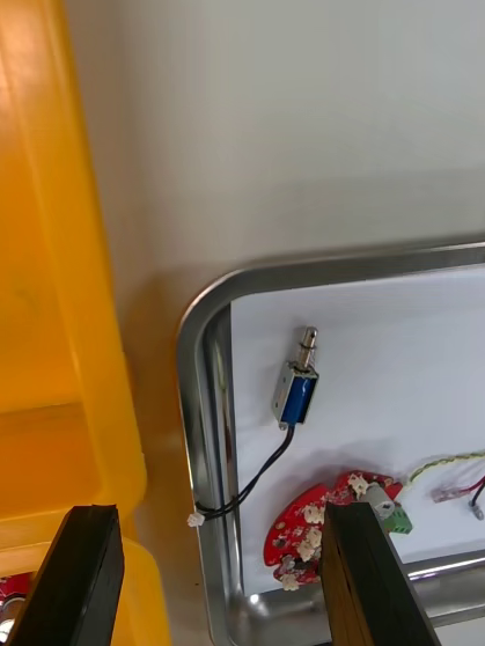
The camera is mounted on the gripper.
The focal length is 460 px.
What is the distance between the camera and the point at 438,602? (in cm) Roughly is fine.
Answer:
31 cm
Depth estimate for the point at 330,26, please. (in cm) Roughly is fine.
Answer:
18 cm
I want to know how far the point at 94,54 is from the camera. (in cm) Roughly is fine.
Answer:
17 cm
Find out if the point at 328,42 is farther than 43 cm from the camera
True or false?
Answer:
False
